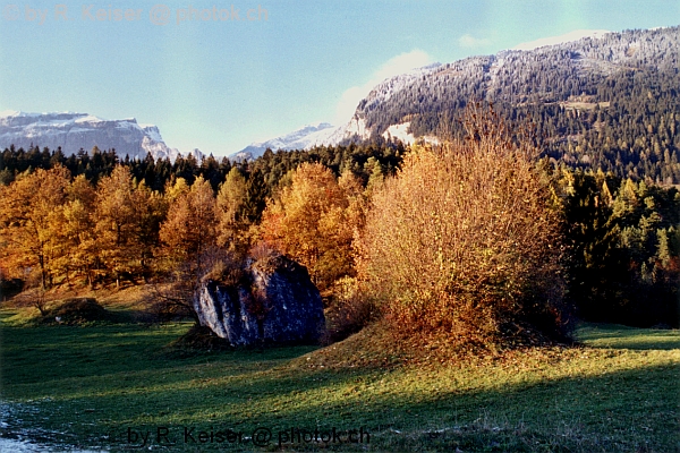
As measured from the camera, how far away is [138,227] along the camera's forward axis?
52.0 meters

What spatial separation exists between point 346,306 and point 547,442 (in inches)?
549

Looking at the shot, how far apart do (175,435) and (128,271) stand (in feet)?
152

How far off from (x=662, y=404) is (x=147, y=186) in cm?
7605

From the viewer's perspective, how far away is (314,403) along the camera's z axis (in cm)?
1078

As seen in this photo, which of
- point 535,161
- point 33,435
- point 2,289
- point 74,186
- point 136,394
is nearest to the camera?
point 33,435

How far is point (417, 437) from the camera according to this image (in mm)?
7320

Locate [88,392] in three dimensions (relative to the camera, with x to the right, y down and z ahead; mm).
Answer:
(-7616, 5038, 13992)

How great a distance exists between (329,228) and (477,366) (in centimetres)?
2650

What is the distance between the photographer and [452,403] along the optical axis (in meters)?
10.3

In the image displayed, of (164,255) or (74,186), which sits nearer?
(164,255)

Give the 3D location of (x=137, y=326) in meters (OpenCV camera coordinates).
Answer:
(-14.00, 6.94, 31.92)

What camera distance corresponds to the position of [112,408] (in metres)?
11.3

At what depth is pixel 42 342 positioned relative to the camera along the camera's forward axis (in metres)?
26.2

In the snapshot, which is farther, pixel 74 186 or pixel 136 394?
pixel 74 186

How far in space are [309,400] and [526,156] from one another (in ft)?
38.8

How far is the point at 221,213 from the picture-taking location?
52719mm

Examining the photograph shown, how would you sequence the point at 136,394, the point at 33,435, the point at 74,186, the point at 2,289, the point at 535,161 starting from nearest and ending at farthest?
the point at 33,435, the point at 136,394, the point at 535,161, the point at 2,289, the point at 74,186

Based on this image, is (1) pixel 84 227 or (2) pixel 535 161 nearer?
(2) pixel 535 161

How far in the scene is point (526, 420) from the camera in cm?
845

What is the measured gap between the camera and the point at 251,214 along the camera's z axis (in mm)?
55000

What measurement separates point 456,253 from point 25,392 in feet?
48.2

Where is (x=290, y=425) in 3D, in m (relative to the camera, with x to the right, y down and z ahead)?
(-0.96, 3.88, 8.99)
